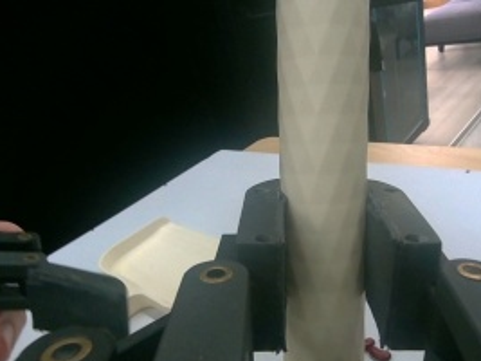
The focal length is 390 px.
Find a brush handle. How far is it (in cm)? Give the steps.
Position in the image: (321, 181)
Edge pixels: (289, 206), (364, 206)
Size in the image = 364 − 289 = 75 px
Physical size ≈ 1.8 cm
Distance from the camera = focal length × physical size ÷ size in the image = 390 × 1.8 ÷ 75 = 9.4 cm
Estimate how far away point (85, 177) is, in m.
1.009
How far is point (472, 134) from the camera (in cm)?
204.3
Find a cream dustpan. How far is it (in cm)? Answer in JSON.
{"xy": [155, 251], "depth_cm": 42.7}
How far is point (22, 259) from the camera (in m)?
0.139
